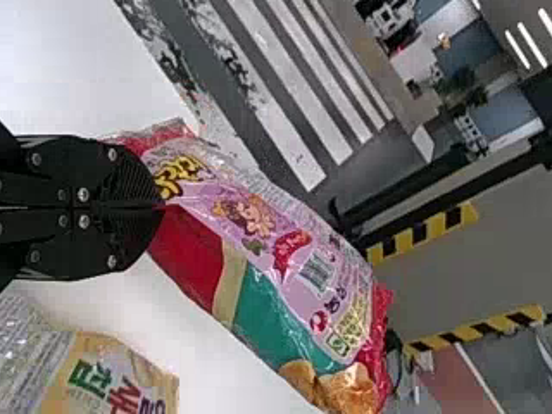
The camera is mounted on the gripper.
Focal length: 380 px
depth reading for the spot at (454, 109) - 13.44 metres
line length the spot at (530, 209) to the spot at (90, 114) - 2.04 metres
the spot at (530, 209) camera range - 1.83 metres
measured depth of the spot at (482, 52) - 12.68 metres
